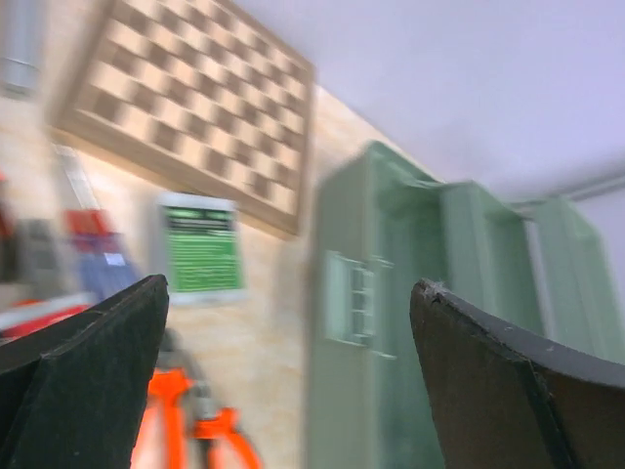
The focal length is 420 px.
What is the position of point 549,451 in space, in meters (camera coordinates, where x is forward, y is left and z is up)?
(0.072, -0.039, -0.036)

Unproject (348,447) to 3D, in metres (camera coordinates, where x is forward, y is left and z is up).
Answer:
(0.407, -0.034, -0.206)

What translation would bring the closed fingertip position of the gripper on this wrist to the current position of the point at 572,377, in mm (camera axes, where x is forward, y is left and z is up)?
(-80, -51, -3)

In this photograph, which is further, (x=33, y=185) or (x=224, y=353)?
(x=224, y=353)

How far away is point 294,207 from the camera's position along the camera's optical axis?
525mm

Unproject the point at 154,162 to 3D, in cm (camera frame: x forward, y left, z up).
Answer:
(40.4, 15.5, 7.0)

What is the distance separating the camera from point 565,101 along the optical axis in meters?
0.69

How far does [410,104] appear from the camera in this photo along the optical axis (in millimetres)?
710

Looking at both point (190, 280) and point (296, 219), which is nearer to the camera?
point (190, 280)

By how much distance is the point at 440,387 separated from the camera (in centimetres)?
12.0

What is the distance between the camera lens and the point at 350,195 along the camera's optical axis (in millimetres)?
519

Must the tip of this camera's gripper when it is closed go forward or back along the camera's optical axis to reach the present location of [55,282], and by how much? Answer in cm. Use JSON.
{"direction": "forward", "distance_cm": 17.2}

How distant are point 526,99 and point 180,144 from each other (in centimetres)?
55.5

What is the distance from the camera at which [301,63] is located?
62.1cm

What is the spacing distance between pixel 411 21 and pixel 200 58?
0.29 meters

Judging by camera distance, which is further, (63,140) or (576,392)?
(63,140)

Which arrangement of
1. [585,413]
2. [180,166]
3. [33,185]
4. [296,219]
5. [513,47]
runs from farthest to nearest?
[513,47] → [296,219] → [180,166] → [33,185] → [585,413]

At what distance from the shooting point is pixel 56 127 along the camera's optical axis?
0.35m

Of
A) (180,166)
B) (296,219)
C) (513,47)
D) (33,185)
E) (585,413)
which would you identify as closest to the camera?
(585,413)

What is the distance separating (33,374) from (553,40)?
27.66 inches

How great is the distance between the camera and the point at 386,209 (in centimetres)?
63.9

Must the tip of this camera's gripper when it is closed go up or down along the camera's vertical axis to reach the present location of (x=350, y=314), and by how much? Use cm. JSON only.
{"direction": "down", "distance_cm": 6.2}

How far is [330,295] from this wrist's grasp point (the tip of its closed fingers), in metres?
0.28

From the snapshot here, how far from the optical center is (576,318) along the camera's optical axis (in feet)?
1.70

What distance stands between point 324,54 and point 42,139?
416mm

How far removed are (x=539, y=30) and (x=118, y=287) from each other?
2.002 feet

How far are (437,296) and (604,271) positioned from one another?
2.116 feet
